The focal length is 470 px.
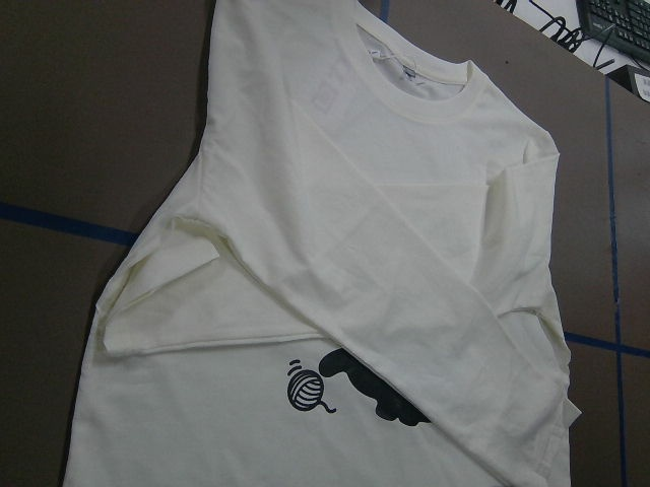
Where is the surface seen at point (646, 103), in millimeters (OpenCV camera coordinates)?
(514, -228, 752)

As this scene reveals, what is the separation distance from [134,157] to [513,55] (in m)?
0.486

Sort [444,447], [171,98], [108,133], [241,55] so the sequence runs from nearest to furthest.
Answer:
1. [108,133]
2. [171,98]
3. [241,55]
4. [444,447]

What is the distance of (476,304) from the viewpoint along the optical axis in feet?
1.542

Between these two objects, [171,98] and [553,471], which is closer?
[171,98]

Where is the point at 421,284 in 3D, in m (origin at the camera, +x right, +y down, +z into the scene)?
(0.091, 0.036, 0.445)

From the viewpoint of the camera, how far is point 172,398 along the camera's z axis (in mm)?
320

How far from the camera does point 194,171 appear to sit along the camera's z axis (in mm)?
356

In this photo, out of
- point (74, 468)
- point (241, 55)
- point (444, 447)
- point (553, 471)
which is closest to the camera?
point (74, 468)

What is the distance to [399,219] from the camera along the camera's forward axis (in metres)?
0.448

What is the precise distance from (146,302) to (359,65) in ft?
0.981

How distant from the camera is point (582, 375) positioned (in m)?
0.545

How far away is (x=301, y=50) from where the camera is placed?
430 mm

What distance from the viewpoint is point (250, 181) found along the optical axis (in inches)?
14.89

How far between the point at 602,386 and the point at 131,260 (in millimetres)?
544

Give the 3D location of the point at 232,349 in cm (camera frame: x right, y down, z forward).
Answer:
(-6.8, 7.6, 34.6)

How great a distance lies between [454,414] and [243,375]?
0.684 ft

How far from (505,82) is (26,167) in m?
0.515

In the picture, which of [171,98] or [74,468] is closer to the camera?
[74,468]

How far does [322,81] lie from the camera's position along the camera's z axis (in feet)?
1.428

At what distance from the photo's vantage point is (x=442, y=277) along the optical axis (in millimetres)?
460

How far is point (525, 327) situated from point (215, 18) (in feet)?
1.409

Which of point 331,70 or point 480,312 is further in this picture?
point 480,312
